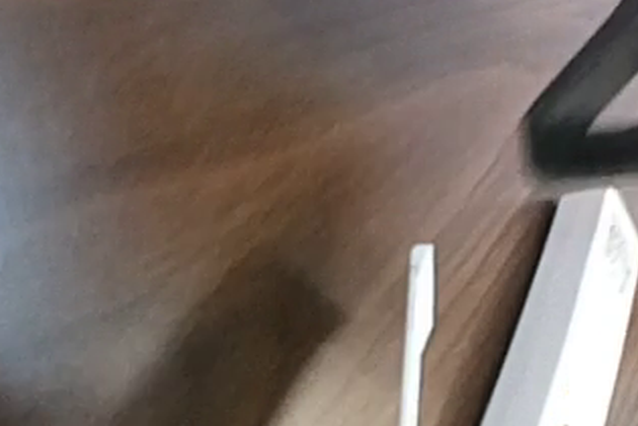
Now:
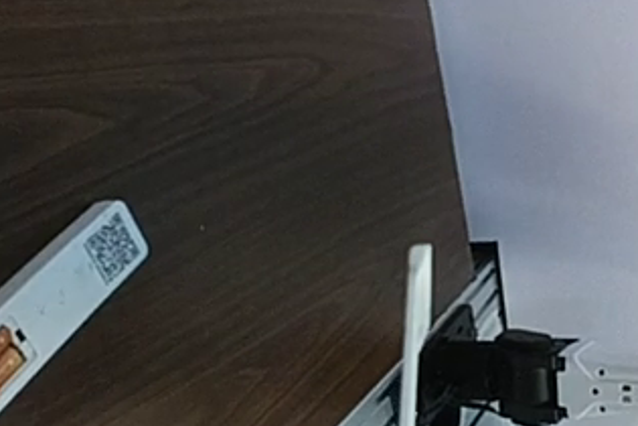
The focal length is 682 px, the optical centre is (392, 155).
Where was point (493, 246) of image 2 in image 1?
out of view
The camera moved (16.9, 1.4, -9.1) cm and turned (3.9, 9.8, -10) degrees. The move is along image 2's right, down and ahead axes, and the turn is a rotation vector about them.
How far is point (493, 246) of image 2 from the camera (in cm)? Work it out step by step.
Same point in image 1: out of view, so can't triangulate
Depth by eye ≈ 85.7 cm
